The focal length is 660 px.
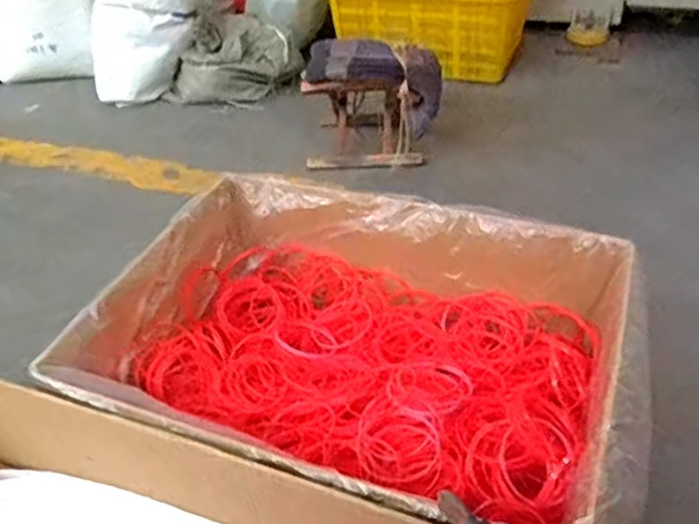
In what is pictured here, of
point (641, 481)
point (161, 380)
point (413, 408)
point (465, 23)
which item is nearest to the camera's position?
point (641, 481)

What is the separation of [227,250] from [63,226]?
0.69m

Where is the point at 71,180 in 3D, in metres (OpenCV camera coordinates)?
(-0.684, -0.201, 1.624)

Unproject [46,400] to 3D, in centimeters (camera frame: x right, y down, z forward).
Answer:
(-30.0, 13.8, 65.4)

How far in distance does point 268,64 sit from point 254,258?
98.9 cm

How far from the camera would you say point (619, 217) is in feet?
4.74

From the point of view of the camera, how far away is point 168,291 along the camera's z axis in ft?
2.87

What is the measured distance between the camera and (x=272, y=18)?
194.3 cm

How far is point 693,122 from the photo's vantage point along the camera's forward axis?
1.61 metres

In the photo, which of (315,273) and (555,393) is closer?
(555,393)

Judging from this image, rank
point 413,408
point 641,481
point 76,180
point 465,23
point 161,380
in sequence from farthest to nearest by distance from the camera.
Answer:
point 465,23, point 76,180, point 161,380, point 413,408, point 641,481

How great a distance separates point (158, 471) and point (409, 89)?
3.525 ft

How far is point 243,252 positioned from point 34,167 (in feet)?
3.23

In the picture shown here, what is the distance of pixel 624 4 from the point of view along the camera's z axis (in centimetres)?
201.4

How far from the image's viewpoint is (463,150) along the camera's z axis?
1.61 meters

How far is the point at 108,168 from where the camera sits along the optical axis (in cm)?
162.1

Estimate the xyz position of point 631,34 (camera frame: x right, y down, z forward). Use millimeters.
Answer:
(859, -692, 2014)

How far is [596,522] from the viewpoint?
0.53 m

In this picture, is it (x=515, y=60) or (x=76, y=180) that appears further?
(x=515, y=60)

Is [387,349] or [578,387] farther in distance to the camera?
[387,349]

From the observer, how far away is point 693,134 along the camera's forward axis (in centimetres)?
159.2

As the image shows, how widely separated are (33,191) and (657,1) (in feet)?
5.97

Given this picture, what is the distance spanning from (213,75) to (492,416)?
139.8 centimetres
